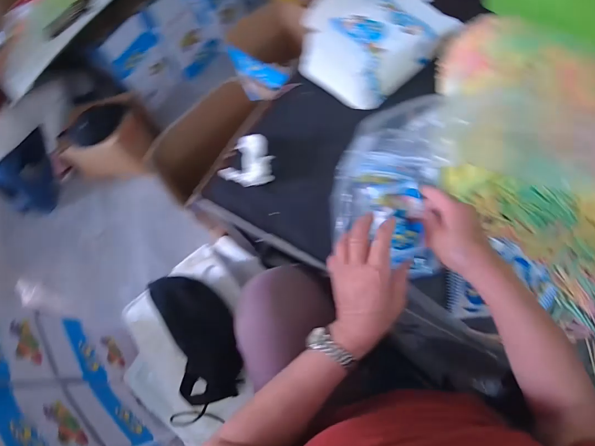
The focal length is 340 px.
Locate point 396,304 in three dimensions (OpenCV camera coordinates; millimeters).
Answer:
(109, 89, 354)

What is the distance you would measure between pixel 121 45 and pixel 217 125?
71.1 cm

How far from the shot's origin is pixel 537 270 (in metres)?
0.398

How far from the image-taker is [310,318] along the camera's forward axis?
0.425 m

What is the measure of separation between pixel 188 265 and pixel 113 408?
44.5 centimetres

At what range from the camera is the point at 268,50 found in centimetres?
102.1

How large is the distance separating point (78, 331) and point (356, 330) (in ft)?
2.806

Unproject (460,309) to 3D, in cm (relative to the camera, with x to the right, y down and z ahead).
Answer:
(21.9, 11.7, 40.8)

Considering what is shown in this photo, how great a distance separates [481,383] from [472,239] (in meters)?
0.261

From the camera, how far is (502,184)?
443 millimetres

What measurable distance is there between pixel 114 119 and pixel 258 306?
41.05 inches

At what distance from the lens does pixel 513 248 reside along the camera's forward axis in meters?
0.417

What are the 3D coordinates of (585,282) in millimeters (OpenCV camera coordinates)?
(445, 94, 379)

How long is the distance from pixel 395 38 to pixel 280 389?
0.580 metres

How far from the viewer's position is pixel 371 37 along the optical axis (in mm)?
536

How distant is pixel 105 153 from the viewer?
117.4 cm

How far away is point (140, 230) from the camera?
1254mm

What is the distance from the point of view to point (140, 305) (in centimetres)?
68.9
